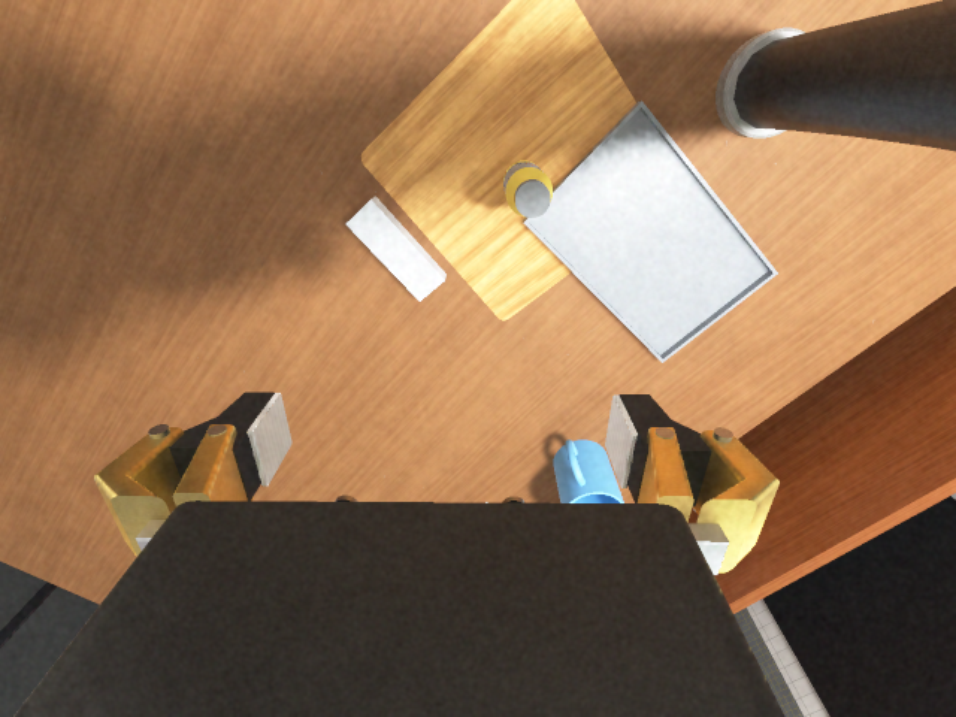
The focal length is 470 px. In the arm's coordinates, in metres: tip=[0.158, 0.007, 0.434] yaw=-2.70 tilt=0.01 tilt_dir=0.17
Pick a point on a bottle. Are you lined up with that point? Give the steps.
Bottle: pixel (528, 190)
Spot straight below the gripper: (475, 203)
Error right in the picture ≈ 0.047 m
Error up in the picture ≈ 0.030 m
Picture right, in the arm's axes = (cos(yaw), sin(yaw)) = (cos(-2.70), sin(-2.70)) = (-0.904, -0.427)
Picture up, in the arm's axes = (-sin(yaw), cos(yaw)) = (0.427, -0.904)
Move = error right × picture right + error up × picture up = 0.047 × (-0.904, -0.427) + 0.030 × (0.427, -0.904) = (-0.030, -0.047) m
Goal = tip + move = (0.158, 0.007) + (-0.030, -0.047) = (0.128, -0.040) m
Distance to move = √((-0.030)² + (-0.047)²) = 0.056 m
Lined up (within 0.02 m)? 0.056 ≥ 0.02, so no
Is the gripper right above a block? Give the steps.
Block: pixel (396, 248)
Spot straight below the gripper: (475, 203)
Error right in the picture ≈ -0.085 m
Error up in the picture ≈ -0.045 m
Picture right, in the arm's axes = (cos(yaw), sin(yaw)) = (cos(-2.70), sin(-2.70)) = (-0.904, -0.427)
Picture up, in the arm's axes = (-sin(yaw), cos(yaw)) = (0.427, -0.904)
Move = error right × picture right + error up × picture up = -0.085 × (-0.904, -0.427) + (-0.045) × (0.427, -0.904) = (0.058, 0.077) m
Goal = tip + move = (0.158, 0.007) + (0.058, 0.077) = (0.216, 0.084) m
Distance to move = √(0.058² + 0.077²) = 0.096 m
Lined up (within 0.02 m)? 0.096 ≥ 0.02, so no
